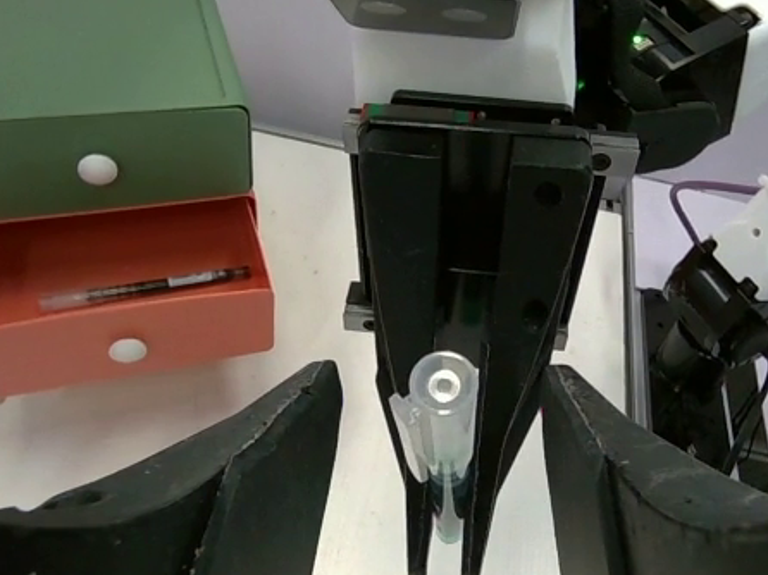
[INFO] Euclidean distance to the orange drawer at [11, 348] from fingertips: 349 millimetres
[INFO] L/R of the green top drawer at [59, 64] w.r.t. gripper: left
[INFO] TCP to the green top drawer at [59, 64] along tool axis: 296 millimetres
